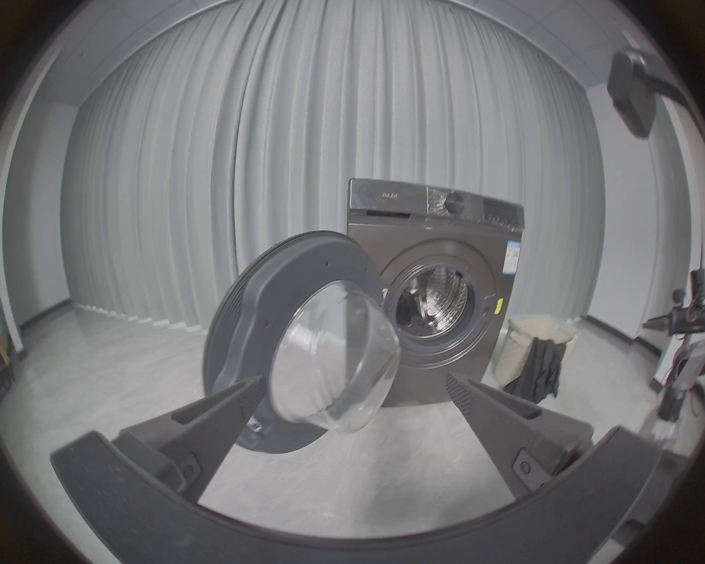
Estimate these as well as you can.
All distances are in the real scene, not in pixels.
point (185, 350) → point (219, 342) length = 120.7 centimeters.
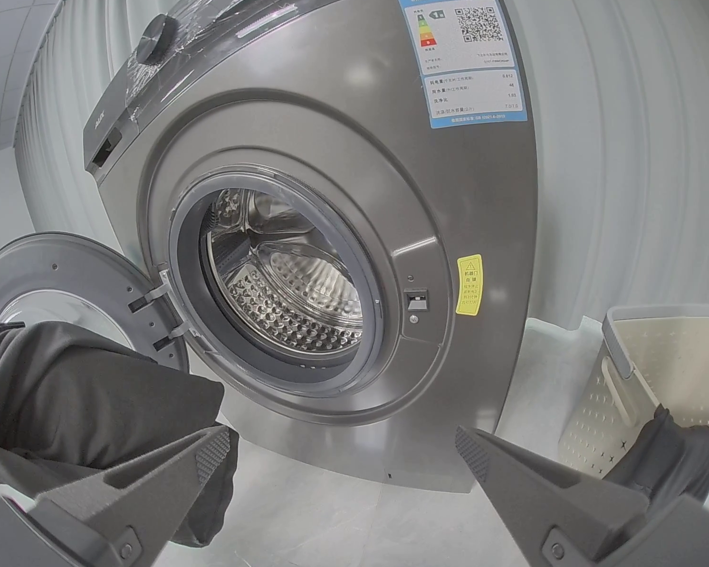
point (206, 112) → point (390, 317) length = 27.8 centimeters.
